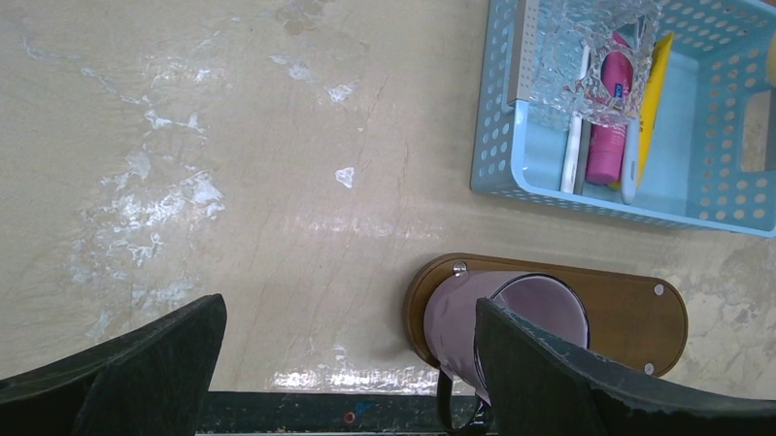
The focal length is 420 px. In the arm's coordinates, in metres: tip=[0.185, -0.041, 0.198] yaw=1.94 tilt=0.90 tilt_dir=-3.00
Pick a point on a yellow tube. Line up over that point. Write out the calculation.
Yellow tube: pixel (654, 87)
Where the gripper would land: (291, 272)
Error right in the picture ~ 0.337 m
Error up in the picture ~ 0.175 m
Picture right, in the arm's axes = (cos(yaw), sin(yaw)) = (cos(1.94), sin(1.94)) = (-0.361, 0.933)
Picture up, in the arm's axes = (-sin(yaw), cos(yaw)) = (-0.933, -0.361)
Move = error right * picture right + error up * picture up = 0.337 * (-0.361, 0.933) + 0.175 * (-0.933, -0.361) = (-0.285, 0.251) m
Goal = tip + move = (0.185, -0.041) + (-0.285, 0.251) = (-0.100, 0.210) m
Length of the move = sqrt((-0.285)**2 + 0.251**2) = 0.380 m
Already lined up (within 0.02 m)? 0.380 >= 0.02, so no
